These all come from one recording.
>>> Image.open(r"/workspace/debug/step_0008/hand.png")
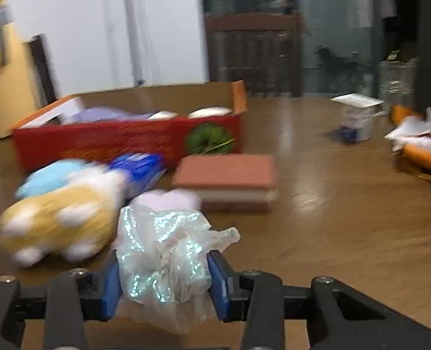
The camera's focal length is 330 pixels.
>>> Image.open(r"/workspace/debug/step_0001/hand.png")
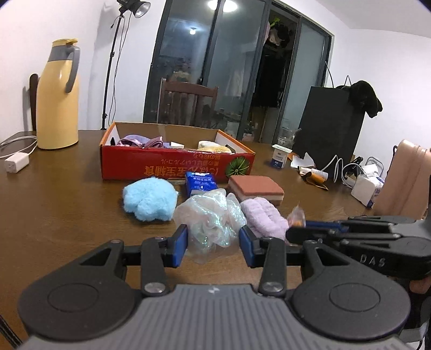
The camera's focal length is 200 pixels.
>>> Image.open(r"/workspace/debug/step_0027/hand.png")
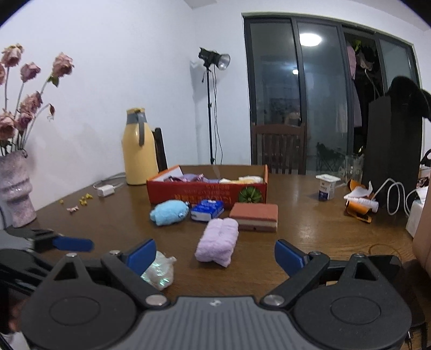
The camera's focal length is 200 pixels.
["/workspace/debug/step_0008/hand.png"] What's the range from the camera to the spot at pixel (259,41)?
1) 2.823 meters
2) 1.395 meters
2

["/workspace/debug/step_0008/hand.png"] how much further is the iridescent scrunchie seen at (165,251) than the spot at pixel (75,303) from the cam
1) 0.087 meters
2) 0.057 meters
2

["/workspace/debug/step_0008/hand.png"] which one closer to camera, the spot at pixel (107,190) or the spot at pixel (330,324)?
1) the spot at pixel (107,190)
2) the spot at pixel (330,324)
2

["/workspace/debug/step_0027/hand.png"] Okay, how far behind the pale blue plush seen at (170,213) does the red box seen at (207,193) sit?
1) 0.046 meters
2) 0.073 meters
2

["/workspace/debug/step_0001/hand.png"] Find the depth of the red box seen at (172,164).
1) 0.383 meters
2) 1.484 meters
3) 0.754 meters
1

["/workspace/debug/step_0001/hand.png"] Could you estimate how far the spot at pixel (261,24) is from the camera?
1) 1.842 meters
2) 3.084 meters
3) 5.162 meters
1

